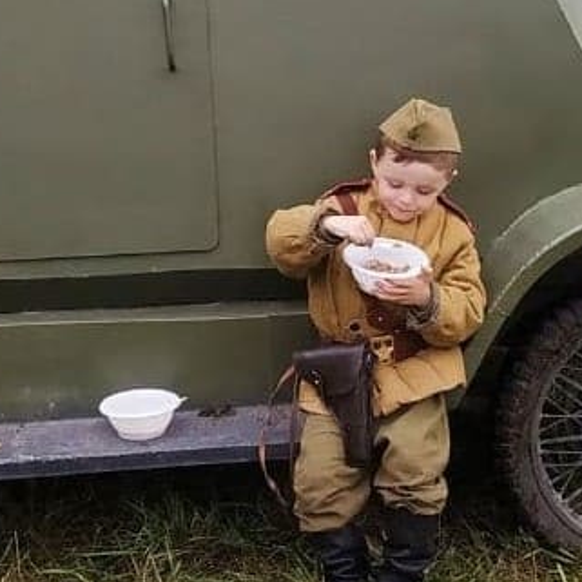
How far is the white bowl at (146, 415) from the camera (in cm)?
342.2
